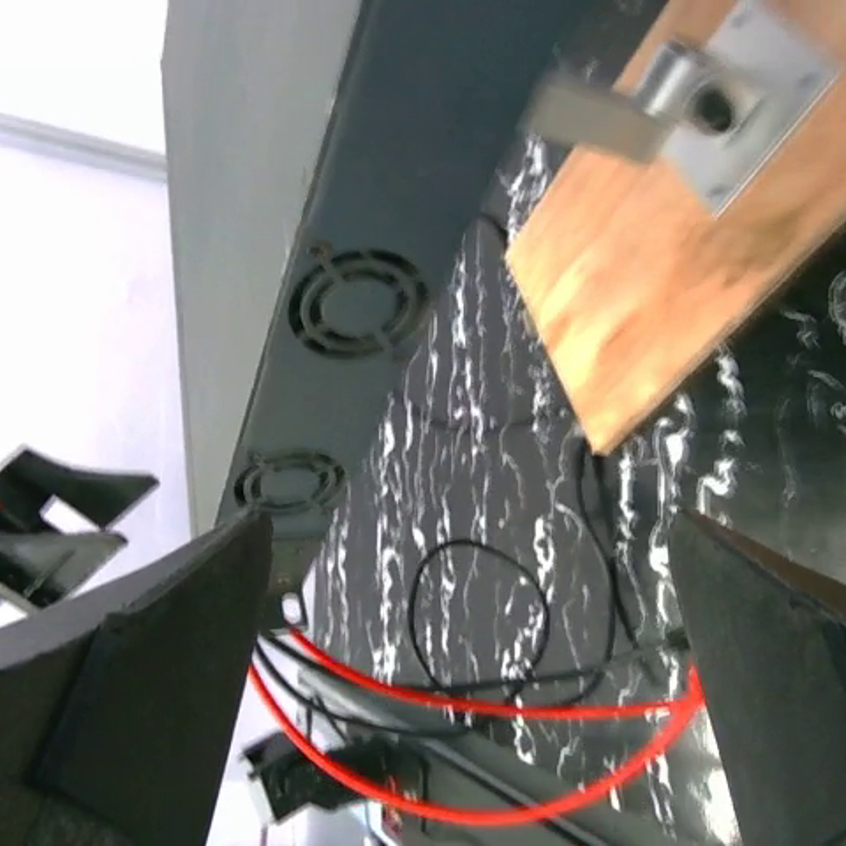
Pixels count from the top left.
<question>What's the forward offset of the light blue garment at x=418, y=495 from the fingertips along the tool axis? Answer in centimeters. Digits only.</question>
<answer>Light blue garment not visible.</answer>
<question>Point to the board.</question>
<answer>x=737, y=230</answer>
